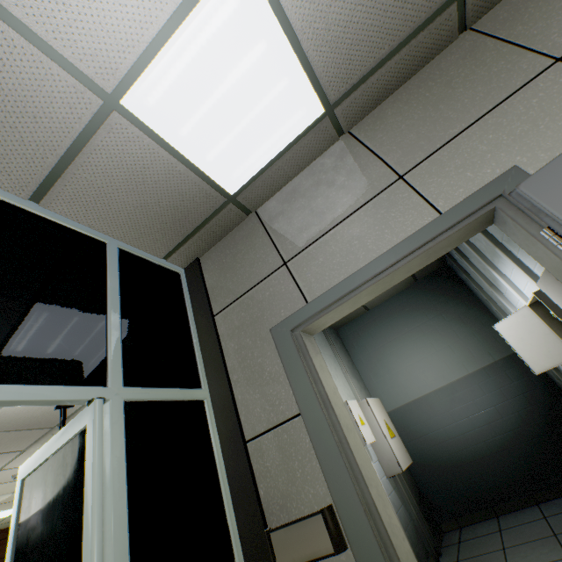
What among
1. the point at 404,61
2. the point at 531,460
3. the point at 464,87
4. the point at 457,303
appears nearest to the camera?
the point at 464,87

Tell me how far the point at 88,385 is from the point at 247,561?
4.36 feet

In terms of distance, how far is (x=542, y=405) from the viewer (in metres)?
3.81

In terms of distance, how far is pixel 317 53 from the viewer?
175 centimetres

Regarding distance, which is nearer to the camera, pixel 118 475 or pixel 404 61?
pixel 118 475

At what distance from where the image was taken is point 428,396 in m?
4.53

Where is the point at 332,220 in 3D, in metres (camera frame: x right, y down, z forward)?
(0.38, -0.44, 2.06)

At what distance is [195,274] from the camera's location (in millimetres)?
2689

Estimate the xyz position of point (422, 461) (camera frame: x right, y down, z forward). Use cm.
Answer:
(217, 277, 431)

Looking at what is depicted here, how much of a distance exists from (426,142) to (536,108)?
0.55m

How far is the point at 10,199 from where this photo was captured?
1.74 meters

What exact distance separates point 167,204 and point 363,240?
1514 millimetres

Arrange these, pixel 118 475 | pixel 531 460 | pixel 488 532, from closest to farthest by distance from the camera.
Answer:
1. pixel 118 475
2. pixel 488 532
3. pixel 531 460

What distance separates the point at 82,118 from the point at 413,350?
17.0 ft

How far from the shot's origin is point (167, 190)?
2111 mm

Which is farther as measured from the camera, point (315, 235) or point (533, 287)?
point (533, 287)

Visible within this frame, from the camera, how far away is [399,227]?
1.77 metres

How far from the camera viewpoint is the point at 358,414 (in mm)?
3510

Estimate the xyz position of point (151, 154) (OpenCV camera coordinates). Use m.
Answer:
(-0.86, -0.84, 1.88)

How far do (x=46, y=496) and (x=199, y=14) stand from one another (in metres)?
2.66

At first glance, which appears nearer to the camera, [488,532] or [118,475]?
[118,475]

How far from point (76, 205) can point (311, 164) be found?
5.86ft

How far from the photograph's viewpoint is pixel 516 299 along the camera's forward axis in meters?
3.07
